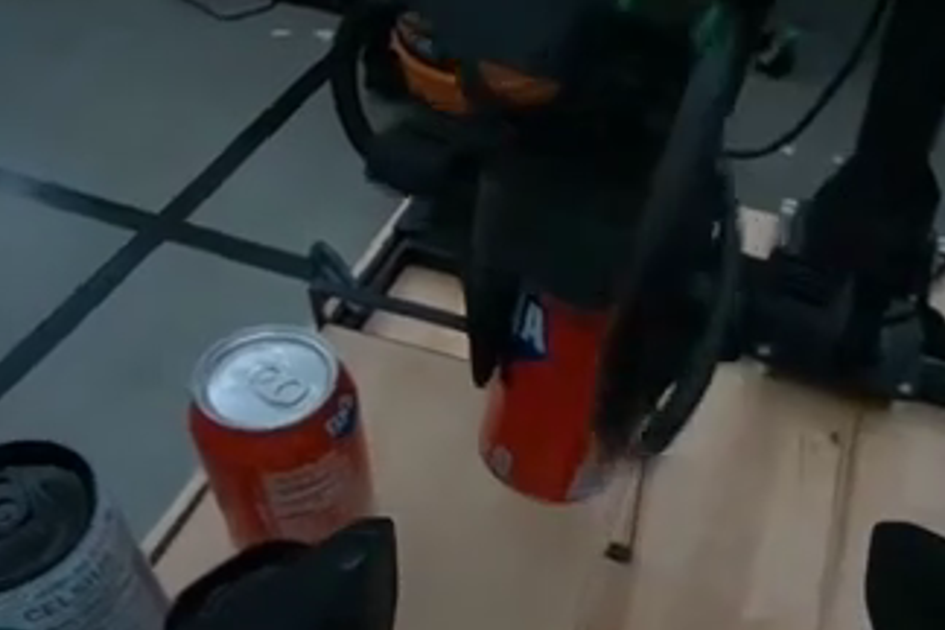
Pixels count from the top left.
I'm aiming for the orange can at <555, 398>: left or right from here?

The orange can at <555, 398>? left.

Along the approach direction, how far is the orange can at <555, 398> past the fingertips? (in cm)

Approx. 26.0 cm.

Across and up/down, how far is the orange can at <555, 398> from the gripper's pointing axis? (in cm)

Move 1.1 cm to the left and 7.1 cm down.

